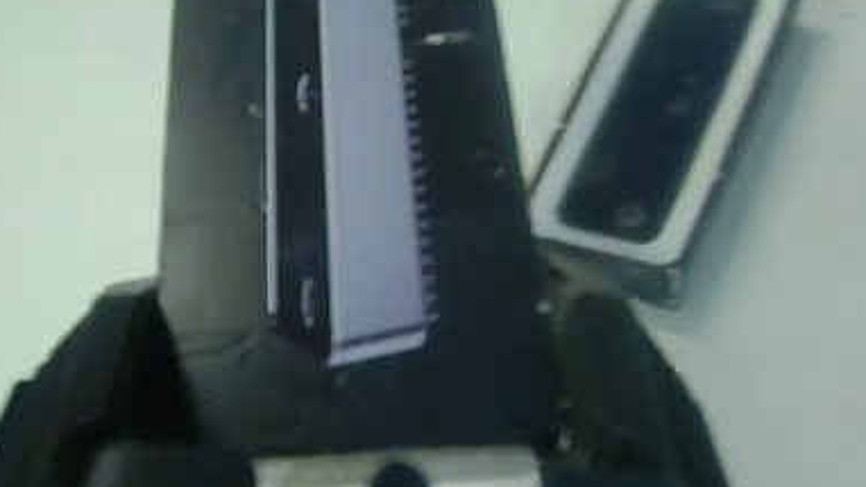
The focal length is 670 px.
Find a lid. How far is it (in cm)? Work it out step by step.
Pixel: (343, 177)
Edges: (164, 180), (513, 144)
Size in the image = √((513 − 164)² + (180 − 144)²) = 351 px
Actual size ≈ 5.4 cm
Distance = focal length × actual size ÷ size in the image = 670 × 5.4 ÷ 351 = 10.3 cm
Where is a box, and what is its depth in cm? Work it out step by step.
Pixel: (667, 109)
Edges: (586, 72), (746, 142)
Size in the image = √((746 − 586)² + (142 − 72)²) = 175 px
Actual size ≈ 4.9 cm
Distance = focal length × actual size ÷ size in the image = 670 × 4.9 ÷ 175 = 18.8 cm
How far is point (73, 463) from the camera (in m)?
0.07
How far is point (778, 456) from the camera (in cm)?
16.2
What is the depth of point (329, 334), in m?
0.09
